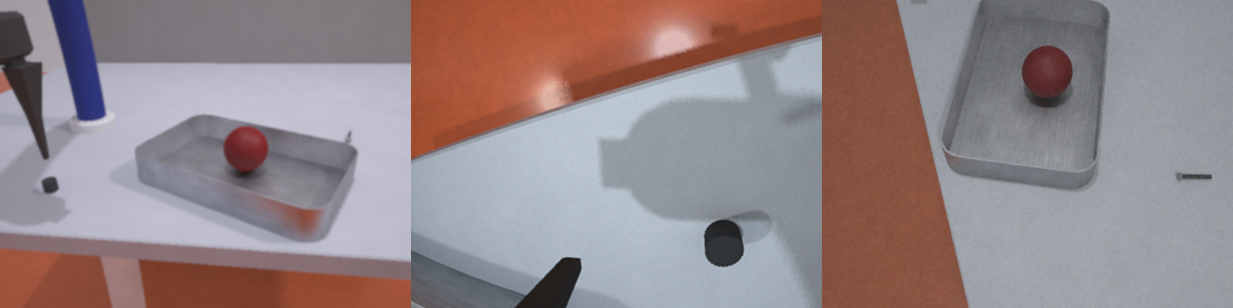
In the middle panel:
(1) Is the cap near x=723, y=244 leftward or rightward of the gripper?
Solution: right
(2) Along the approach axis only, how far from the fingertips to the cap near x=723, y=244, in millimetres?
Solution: 62 millimetres
